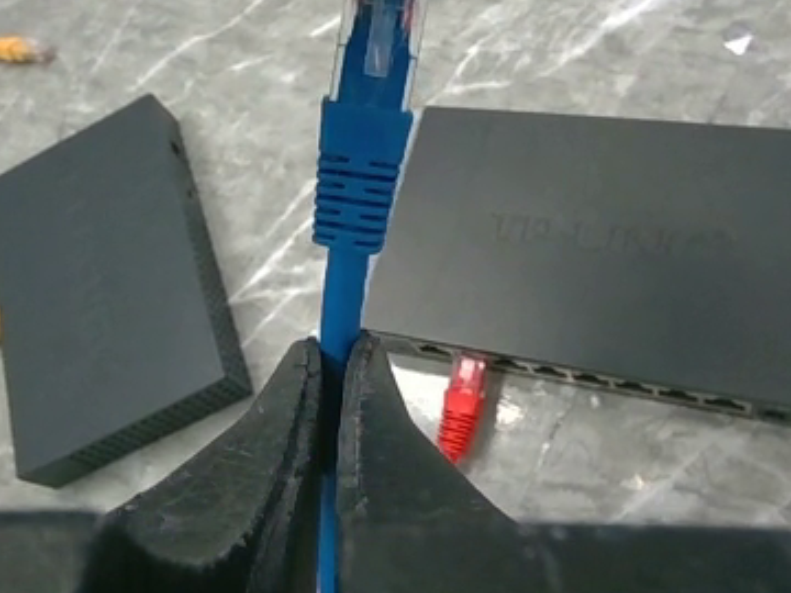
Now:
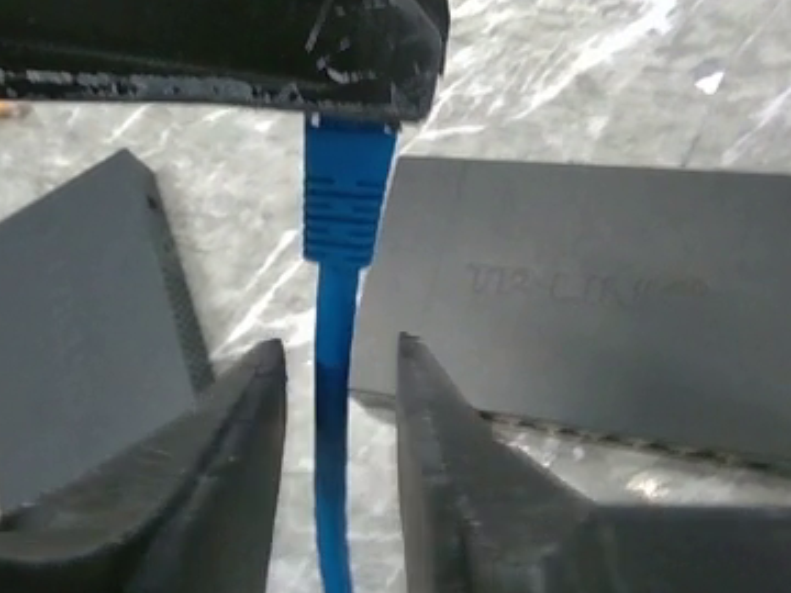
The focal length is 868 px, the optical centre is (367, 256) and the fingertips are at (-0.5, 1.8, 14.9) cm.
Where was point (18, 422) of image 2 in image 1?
[36, 360]
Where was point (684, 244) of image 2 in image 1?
[707, 198]
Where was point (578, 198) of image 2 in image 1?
[603, 151]
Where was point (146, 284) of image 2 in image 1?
[167, 226]
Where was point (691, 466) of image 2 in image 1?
[707, 416]
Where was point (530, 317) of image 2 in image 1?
[552, 265]
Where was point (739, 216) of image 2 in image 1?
[763, 171]
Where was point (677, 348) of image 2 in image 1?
[699, 298]
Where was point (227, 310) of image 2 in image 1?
[247, 256]
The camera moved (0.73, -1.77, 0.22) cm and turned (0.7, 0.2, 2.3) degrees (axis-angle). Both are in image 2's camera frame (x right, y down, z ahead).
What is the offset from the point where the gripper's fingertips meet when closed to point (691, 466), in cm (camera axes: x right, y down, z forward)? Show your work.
Match in image 1: (707, 416)
Lens distortion: small
Without the rotation = (707, 416) rotated by (-0.7, -0.2, -2.3) degrees = (711, 413)
Parallax in y = 413 - 466 = -53 px
Pixels from centre = 413 - 256 = 157 px
Depth = (focal length · move down - pixels from centre · move ahead) / parallax = (868 · (-1.77) - 157 · 0.22) / (-53) = (-1536.36 - 34.54) / (-53) = -1570.9 / (-53) = 29.6 cm
Right of the camera = (x - centre x) · depth / focal length = (691 - 367) · 29.6 / 868 = 11.0 cm
Down from the camera = (y - centre y) · depth / focal length = (466 - 256) · 29.6 / 868 = 7.2 cm
From the fingertips = (right, down, depth) - fingertips = (11.0, 7.2, 29.6) - (-0.5, 1.8, 14.9) = (11.5, 5.4, 14.7) cm
If I closed now, would that point be between the fingertips? no
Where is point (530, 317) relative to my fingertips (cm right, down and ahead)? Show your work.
Match in image 1: (552, 265)
Lens distortion: small
Without the rotation = (552, 265) rotated by (-0.7, -0.2, -2.3) degrees = (549, 268)
Parallax in y = 268 - 317 = -49 px
Pixels from centre = 268 - 256 = 12 px
Depth = (focal length · move down - pixels from centre · move ahead) / parallax = (868 · (-1.77) - 12 · 0.22) / (-49) = (-1536.36 - 2.64) / (-49) = -1539 / (-49) = 31.4 cm
Right of the camera = (x - centre x) · depth / focal length = (530 - 367) · 31.4 / 868 = 5.9 cm
Down from the camera = (y - centre y) · depth / focal length = (317 - 256) · 31.4 / 868 = 2.2 cm
From the fingertips = (right, down, depth) - fingertips = (5.9, 2.2, 31.4) - (-0.5, 1.8, 14.9) = (6.4, 0.4, 16.5) cm
If I closed now, would that point be between the fingertips? no
